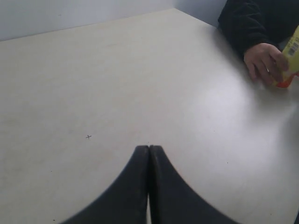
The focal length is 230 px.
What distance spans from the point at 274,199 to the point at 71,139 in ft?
1.122

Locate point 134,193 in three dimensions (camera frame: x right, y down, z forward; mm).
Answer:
(-4, 29, 74)

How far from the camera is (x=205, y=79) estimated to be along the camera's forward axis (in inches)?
23.96

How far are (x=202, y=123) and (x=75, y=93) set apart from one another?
0.270 meters

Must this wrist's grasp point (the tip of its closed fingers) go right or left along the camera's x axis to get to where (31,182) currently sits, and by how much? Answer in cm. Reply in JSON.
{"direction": "left", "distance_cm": 16.5}

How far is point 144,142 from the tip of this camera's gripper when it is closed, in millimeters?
294

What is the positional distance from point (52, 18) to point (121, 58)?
23.7 centimetres

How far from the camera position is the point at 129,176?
0.085 meters

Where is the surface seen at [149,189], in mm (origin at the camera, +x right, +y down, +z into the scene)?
(0, 40, 105)

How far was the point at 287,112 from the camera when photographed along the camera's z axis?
1.805 feet

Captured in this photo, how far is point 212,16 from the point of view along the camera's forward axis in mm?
1280

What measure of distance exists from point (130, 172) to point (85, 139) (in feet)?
1.069

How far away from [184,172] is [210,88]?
0.271 meters

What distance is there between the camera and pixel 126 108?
18.56 inches

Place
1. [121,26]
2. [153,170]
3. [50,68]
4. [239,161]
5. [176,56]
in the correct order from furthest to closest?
1. [121,26]
2. [176,56]
3. [50,68]
4. [239,161]
5. [153,170]

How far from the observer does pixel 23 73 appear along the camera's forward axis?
1.660 ft

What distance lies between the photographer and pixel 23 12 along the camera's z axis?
59.6cm

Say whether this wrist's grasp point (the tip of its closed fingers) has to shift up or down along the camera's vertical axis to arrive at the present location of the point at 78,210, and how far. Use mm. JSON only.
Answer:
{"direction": "down", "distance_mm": 111}

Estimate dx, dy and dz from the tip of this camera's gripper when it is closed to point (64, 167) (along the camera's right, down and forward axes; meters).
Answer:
(-0.129, 0.068, 0.229)

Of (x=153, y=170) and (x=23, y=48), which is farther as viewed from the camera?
(x=23, y=48)

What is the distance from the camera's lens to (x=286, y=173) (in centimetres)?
40.8

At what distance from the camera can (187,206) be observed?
0.220 feet

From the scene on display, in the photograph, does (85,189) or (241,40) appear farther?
(241,40)

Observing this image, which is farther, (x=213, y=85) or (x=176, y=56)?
(x=176, y=56)

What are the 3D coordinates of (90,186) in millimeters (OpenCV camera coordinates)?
(-84, 122, 332)

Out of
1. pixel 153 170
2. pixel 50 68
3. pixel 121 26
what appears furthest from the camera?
pixel 121 26

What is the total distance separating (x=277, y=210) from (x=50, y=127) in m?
0.388
